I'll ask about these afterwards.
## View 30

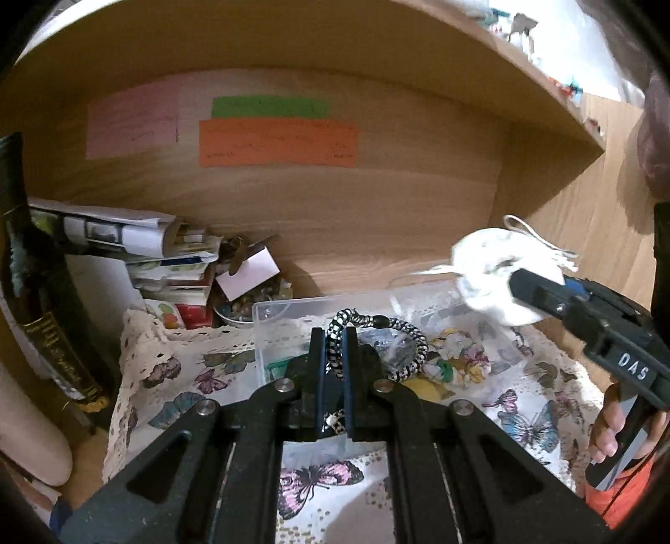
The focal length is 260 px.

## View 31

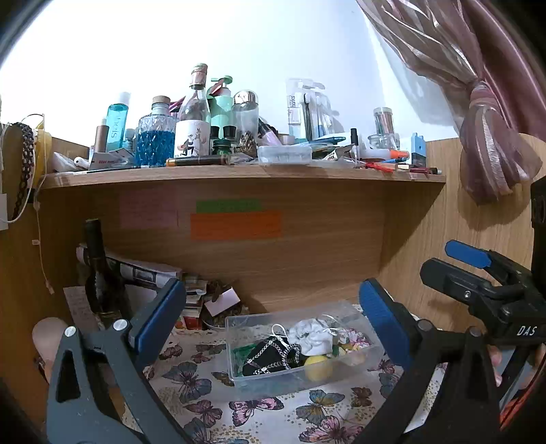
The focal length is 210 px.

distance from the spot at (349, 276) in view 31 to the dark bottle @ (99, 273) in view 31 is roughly 591 mm
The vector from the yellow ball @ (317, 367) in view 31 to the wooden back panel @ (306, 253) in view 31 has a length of 307 mm.
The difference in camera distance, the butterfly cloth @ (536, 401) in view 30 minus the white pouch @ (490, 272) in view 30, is 77 mm.
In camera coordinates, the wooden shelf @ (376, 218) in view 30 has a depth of 390 mm.
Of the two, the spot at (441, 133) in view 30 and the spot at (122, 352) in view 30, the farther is the spot at (441, 133) in view 30.
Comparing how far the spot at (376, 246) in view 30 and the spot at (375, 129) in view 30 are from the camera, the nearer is the spot at (375, 129) in view 30.
